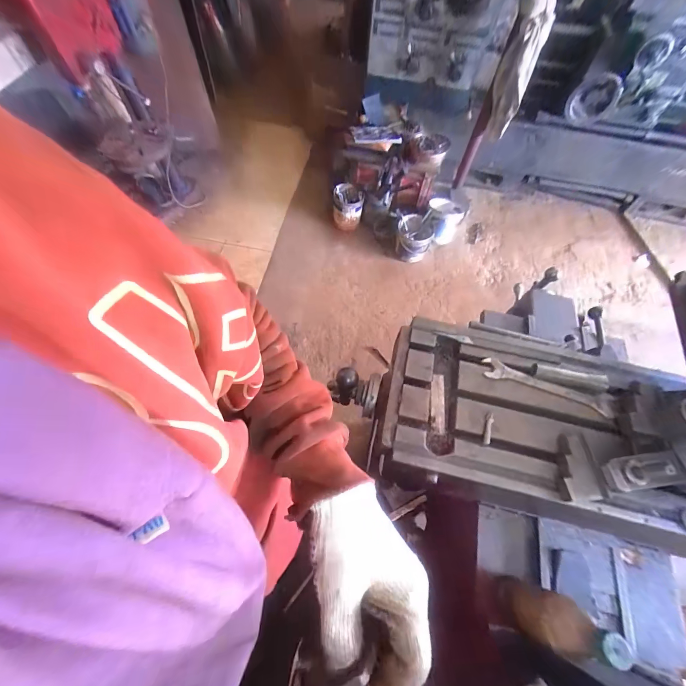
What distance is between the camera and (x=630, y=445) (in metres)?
0.444

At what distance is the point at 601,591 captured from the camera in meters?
0.519

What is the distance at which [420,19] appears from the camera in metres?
1.256

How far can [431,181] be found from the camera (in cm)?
163.6

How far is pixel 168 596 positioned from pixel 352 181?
183.7 centimetres

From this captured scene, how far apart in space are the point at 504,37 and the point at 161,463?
185.1 centimetres

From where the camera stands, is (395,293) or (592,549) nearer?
(592,549)

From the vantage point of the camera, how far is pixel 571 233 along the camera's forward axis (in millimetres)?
1733

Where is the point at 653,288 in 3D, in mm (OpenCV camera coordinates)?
(1510, -266, 1537)

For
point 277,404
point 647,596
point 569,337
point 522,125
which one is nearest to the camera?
point 277,404

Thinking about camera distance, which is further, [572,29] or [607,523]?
[572,29]

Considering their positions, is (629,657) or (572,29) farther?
(572,29)

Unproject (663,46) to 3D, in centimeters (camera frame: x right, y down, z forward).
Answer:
(109.1, -101.0, 107.7)

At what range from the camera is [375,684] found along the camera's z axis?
212 mm

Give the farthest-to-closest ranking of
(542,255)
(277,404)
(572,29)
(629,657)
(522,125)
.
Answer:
(542,255) → (522,125) → (572,29) → (629,657) → (277,404)

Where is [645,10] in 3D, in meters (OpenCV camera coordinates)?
(1.039, -1.143, 1.087)

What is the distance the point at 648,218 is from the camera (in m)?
1.645

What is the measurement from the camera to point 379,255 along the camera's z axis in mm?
1705

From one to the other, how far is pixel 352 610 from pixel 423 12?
1788 millimetres

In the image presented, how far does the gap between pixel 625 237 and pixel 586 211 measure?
0.782 ft

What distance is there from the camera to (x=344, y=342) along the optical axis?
1.529 metres

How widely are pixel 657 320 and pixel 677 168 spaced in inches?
27.62

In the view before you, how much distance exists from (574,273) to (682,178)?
58.3 centimetres
